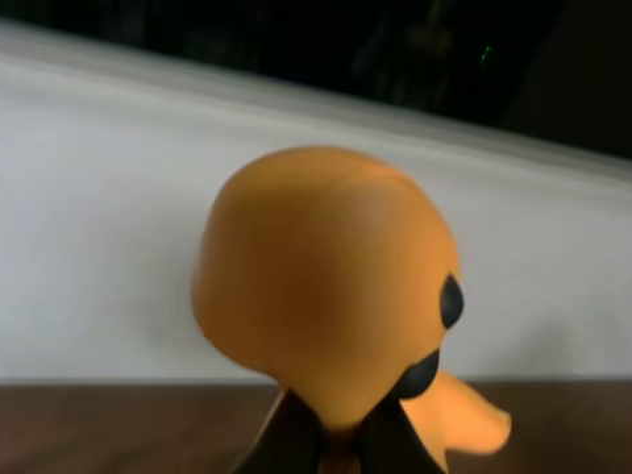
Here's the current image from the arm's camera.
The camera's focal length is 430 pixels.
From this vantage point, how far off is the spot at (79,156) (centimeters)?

32.1 centimeters

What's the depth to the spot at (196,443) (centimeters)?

49.4 centimeters

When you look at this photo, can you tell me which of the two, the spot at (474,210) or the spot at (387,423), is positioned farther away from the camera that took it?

the spot at (474,210)

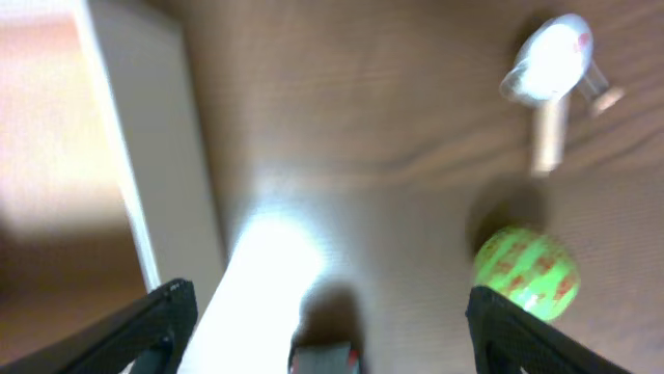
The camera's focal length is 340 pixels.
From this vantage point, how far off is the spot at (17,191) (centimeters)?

25.3 centimeters

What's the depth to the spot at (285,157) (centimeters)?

25.6 centimeters

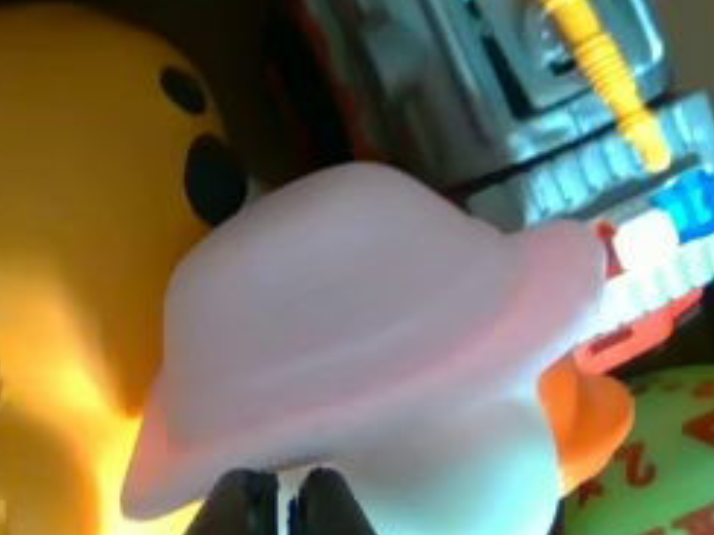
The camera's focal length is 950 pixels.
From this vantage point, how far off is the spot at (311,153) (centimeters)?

17.1 centimeters

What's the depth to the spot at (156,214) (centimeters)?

13.1 centimeters

